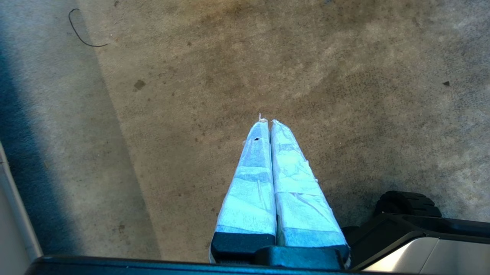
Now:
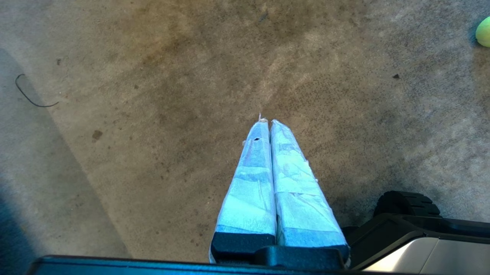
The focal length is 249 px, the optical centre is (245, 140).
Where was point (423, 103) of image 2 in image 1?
[467, 114]
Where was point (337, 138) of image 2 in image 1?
[377, 133]
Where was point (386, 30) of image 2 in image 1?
[446, 36]
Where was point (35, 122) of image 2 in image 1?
[79, 59]
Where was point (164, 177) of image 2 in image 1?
[199, 139]
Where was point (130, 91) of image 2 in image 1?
[182, 47]
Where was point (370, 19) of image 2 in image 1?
[433, 22]
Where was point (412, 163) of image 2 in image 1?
[444, 172]
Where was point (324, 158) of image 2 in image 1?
[360, 151]
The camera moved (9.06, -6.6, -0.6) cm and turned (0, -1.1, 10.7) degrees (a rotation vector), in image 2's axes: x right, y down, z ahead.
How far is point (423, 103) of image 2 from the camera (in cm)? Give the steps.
Same point in image 1: (467, 114)
Lens distortion: small
Corrected for the turn = (467, 114) rotated by (0, 1.1, -10.7) degrees = (467, 72)
Shift in x = 467 - 423 = 44 px
Pixels from centre = 467 - 245 = 222 px
Depth = (focal length * move right - pixels from centre * move ahead) / shift = (249 * 9.06 - 222 * (-0.6)) / 44 = (2255.94 - (-133.2)) / 44 = 2389.14 / 44 = 54.3 cm
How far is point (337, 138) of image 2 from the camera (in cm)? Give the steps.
Same point in image 1: (377, 133)
Lens distortion: small
Corrected for the turn = (377, 133) rotated by (0, 1.1, -10.7) degrees = (380, 108)
Shift in x = 380 - 337 = 43 px
Pixels from centre = 380 - 245 = 135 px
Depth = (focal length * move right - pixels from centre * move ahead) / shift = (249 * 9.06 - 135 * (-0.6)) / 43 = (2255.94 - (-81)) / 43 = 2336.94 / 43 = 54.3 cm
